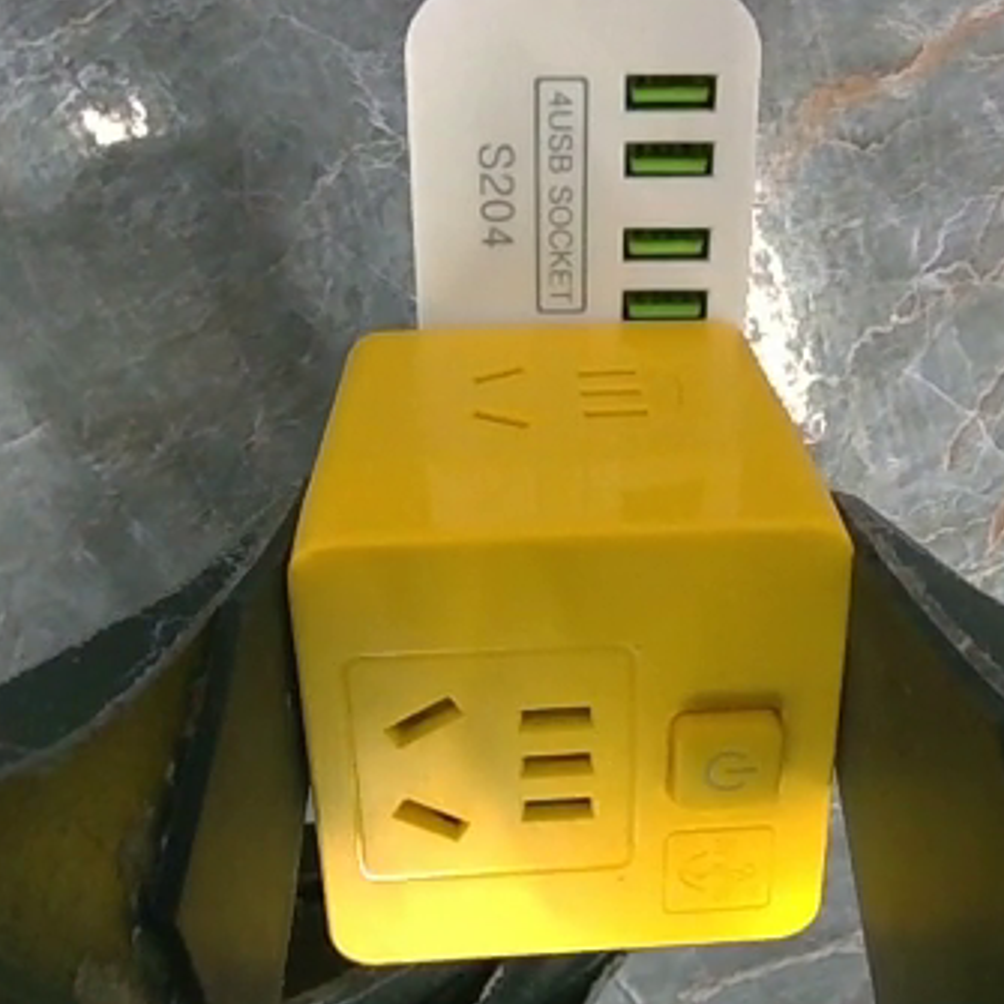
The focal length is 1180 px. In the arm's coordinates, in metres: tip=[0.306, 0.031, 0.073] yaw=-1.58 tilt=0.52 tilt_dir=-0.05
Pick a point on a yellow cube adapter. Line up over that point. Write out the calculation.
Yellow cube adapter: at (576, 555)
Spot straight below the gripper: (578, 520)
Offset right in the image ≈ -0.001 m
Offset up in the image ≈ 0.012 m, after correcting for the viewing angle (in raw pixels, the point is below the landing spot)
Image right, in the arm's axes = (cos(yaw), sin(yaw)) = (cos(-1.58), sin(-1.58)) = (-0.009, -1.000)
Image up, in the arm's axes = (-sin(yaw), cos(yaw)) = (1.000, -0.009)
Move = offset right * image right + offset up * image up = -0.001 * (-0.009, -1.000) + 0.012 * (1.000, -0.009) = (0.012, 0.001) m
Target = tip + move = (0.306, 0.031) + (0.012, 0.001) = (0.318, 0.032) m
Distance to move = sqrt(0.012^2 + 0.001^2) = 0.012 m
Lined up already (within 0.02 m)? 0.012 < 0.02, so yes
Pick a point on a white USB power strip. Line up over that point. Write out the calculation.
White USB power strip: at (582, 112)
Spot straight below the gripper: (578, 520)
Offset right in the image ≈ 0.002 m
Offset up in the image ≈ 0.048 m
Image right, in the arm's axes = (cos(yaw), sin(yaw)) = (cos(-1.58), sin(-1.58)) = (-0.009, -1.000)
Image up, in the arm's axes = (-sin(yaw), cos(yaw)) = (1.000, -0.009)
Move = offset right * image right + offset up * image up = 0.002 * (-0.009, -1.000) + 0.048 * (1.000, -0.009) = (0.048, -0.002) m
Target = tip + move = (0.306, 0.031) + (0.048, -0.002) = (0.354, 0.029) m
Distance to move = sqrt(0.048^2 + (-0.002)^2) = 0.048 m
Lined up already (within 0.02 m)? 0.048 >= 0.02, so no
